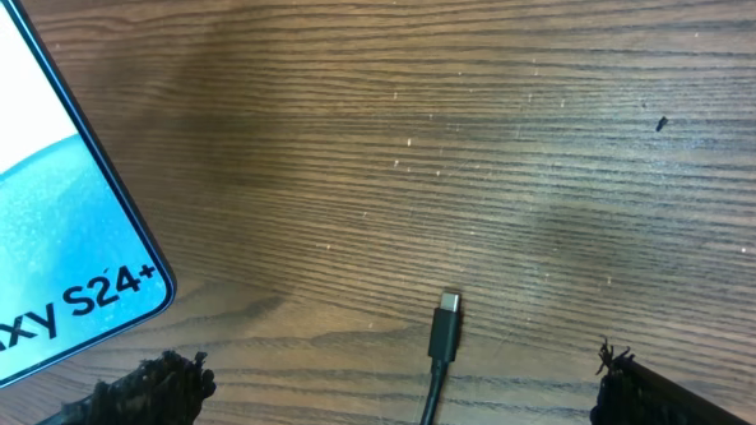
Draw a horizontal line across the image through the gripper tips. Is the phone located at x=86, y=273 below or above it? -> Above.
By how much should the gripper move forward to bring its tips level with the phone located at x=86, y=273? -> 1.2 in.
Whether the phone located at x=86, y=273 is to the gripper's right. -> No
